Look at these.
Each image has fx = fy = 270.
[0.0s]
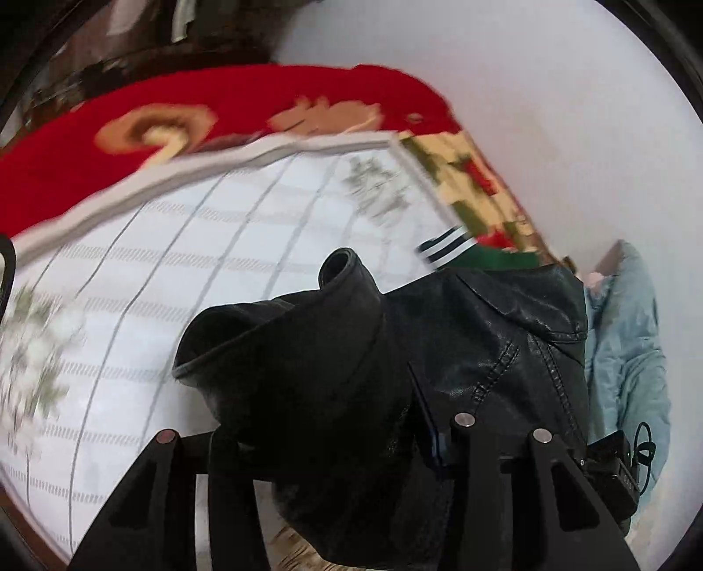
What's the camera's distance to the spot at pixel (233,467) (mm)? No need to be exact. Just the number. 59
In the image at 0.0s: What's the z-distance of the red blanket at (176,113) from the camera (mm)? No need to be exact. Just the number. 239
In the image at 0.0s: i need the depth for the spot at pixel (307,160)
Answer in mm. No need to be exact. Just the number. 338
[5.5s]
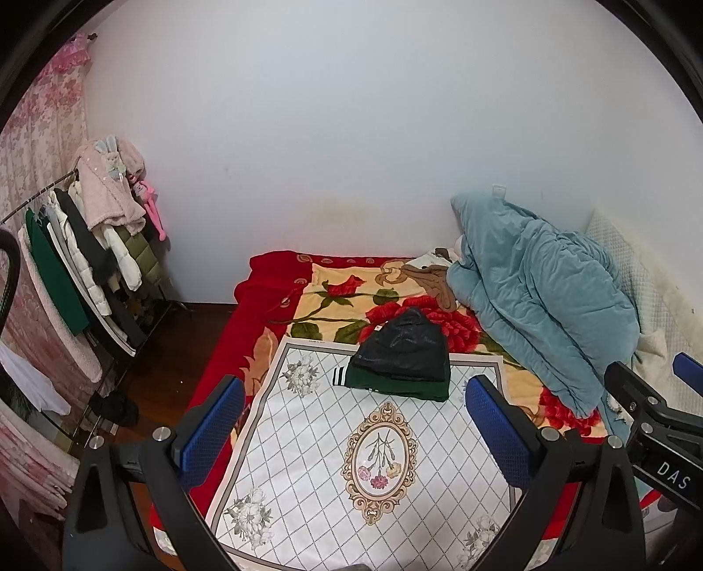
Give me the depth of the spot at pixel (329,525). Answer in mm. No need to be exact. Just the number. 449
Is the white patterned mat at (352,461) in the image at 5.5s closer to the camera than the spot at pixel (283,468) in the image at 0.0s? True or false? False.
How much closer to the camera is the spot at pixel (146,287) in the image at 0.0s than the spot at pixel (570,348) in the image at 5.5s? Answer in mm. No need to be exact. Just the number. 414
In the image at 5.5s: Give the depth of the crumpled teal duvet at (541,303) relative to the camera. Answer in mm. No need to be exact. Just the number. 715
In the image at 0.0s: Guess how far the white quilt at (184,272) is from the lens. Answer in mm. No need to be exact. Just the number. 209
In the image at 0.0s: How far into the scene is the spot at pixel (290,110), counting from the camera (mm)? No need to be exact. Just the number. 346
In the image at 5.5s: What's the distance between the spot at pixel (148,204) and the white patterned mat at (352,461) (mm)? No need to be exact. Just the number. 1567
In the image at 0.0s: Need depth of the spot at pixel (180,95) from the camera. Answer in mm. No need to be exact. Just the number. 244
